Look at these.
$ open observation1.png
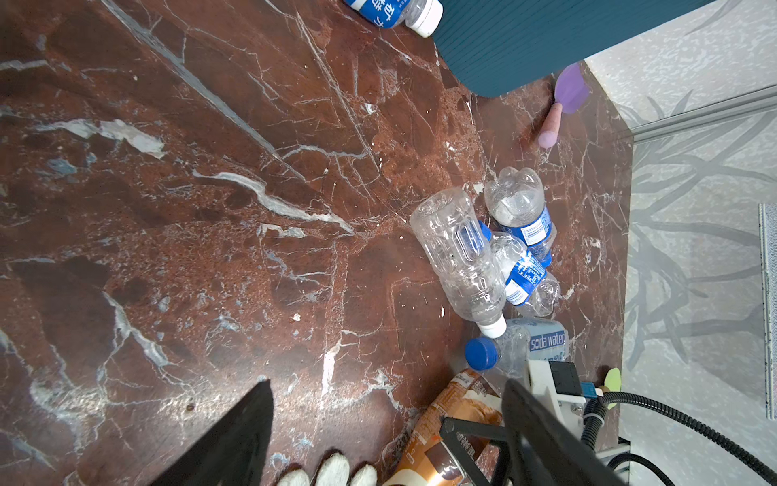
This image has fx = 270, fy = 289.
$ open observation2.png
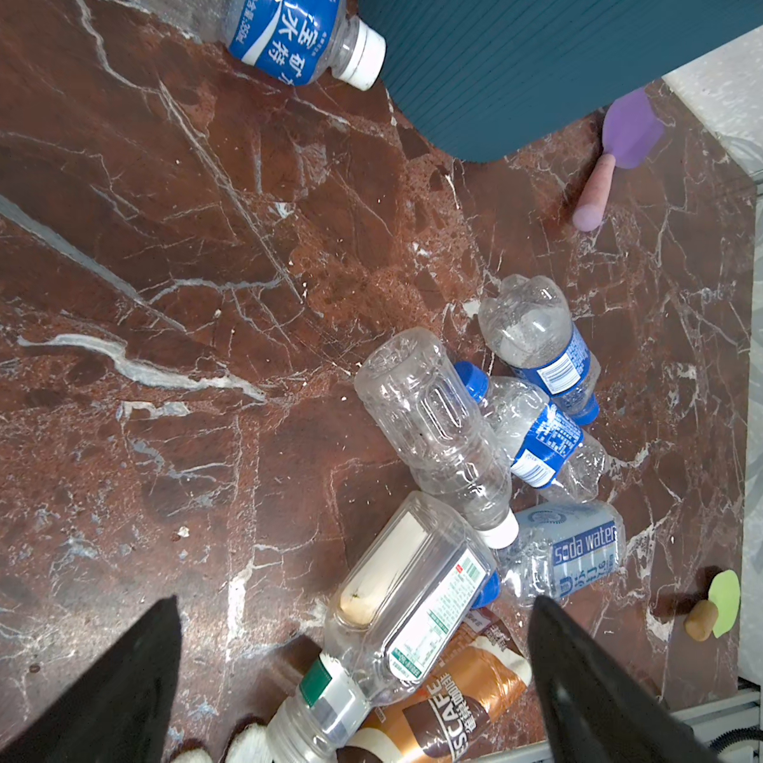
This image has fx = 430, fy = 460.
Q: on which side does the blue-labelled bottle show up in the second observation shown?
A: right
